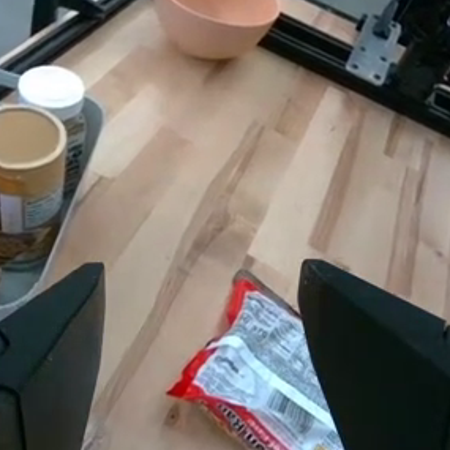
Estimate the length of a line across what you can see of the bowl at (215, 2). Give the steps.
Real size ~ 14.6 cm
Edge pixels: (155, 7), (280, 7)
Apparent size = 280 - 155 = 125 px
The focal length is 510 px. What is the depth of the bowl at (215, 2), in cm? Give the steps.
Distance = focal length * real size / apparent size = 510 * 14.6 / 125 = 59.6 cm
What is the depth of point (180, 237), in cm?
43.4
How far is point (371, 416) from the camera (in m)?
0.078
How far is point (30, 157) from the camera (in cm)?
30.6
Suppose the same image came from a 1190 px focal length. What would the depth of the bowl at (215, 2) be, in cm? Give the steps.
Distance = focal length * real size / apparent size = 1190 * 14.6 / 125 = 139.0 cm
